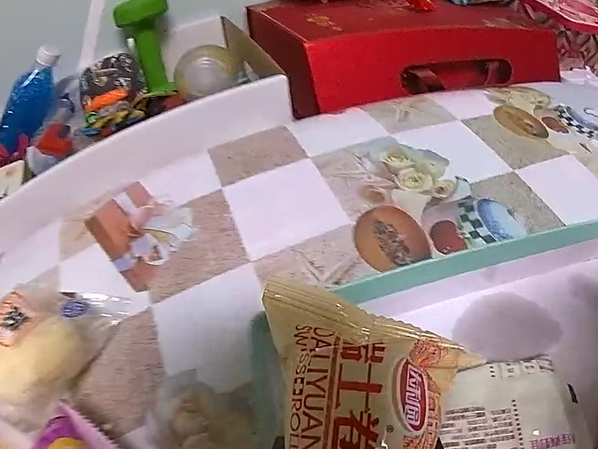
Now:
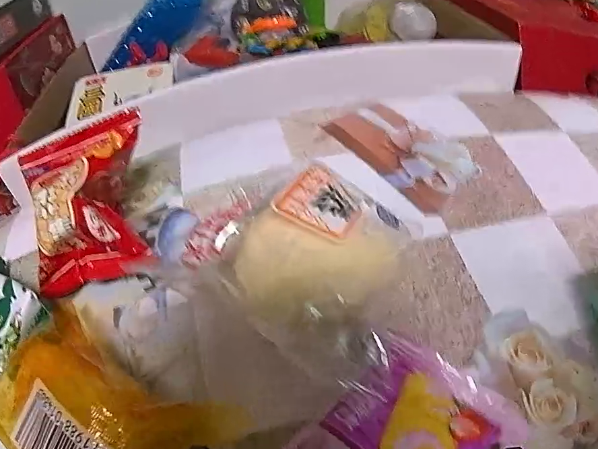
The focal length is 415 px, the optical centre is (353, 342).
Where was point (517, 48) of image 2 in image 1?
[282, 79]
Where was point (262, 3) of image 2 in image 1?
[99, 80]
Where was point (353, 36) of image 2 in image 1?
[173, 96]
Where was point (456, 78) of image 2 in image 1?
[225, 128]
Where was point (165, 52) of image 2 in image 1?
[25, 146]
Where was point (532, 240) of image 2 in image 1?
[225, 295]
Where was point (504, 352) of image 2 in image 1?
[169, 412]
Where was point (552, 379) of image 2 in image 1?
[207, 433]
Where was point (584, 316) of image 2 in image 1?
[256, 366]
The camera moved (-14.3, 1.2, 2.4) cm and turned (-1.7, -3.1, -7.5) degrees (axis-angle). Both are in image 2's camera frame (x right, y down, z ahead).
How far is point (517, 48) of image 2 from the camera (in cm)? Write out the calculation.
Match in image 1: (282, 79)
Lens distortion: too large to triangulate
Depth ≈ 24.7 cm
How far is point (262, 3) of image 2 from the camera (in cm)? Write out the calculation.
Match in image 1: (99, 80)
Lens distortion: too large to triangulate
Depth ≈ 34.3 cm
